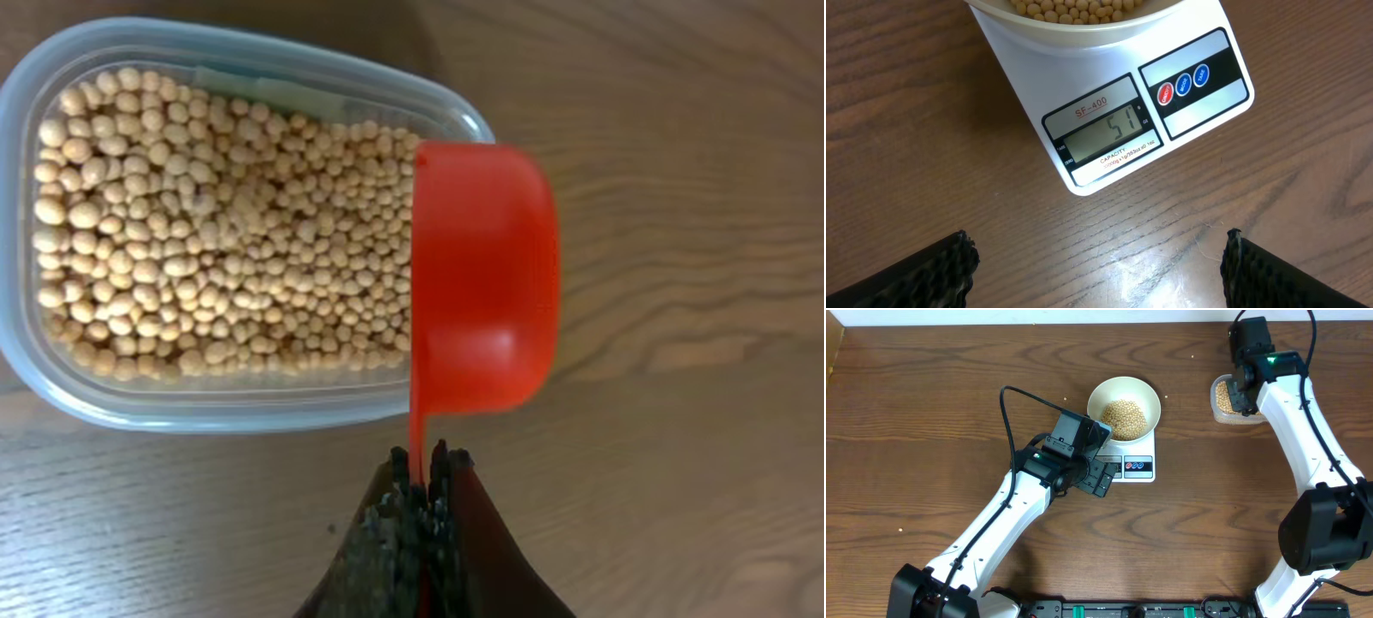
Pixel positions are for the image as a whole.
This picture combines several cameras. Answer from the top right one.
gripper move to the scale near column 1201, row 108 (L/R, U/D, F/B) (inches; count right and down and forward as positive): (2.8, -0.7, 4.6)
